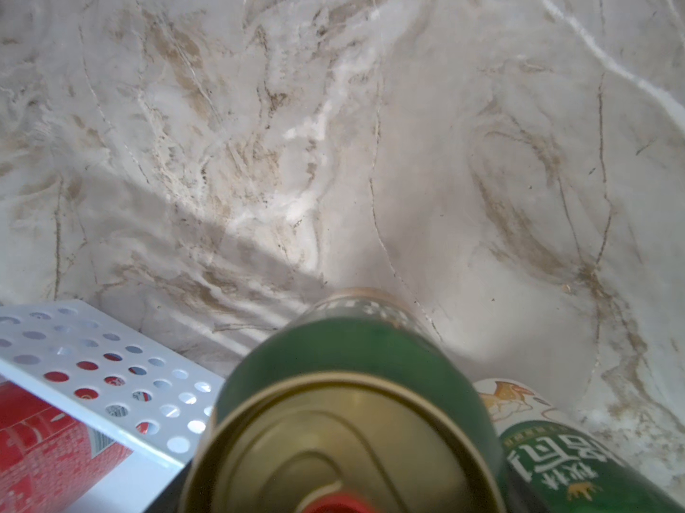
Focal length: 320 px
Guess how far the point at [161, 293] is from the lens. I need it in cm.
From where the picture was taken, the point at [161, 293] is about 20.5 cm away.
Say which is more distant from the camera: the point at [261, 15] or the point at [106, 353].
In this photo, of the point at [261, 15] and the point at [106, 353], the more distant one is the point at [261, 15].
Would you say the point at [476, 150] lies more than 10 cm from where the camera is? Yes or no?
Yes.
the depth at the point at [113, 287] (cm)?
Seen from the camera, the point at [113, 287] lies at a depth of 20.7 cm.
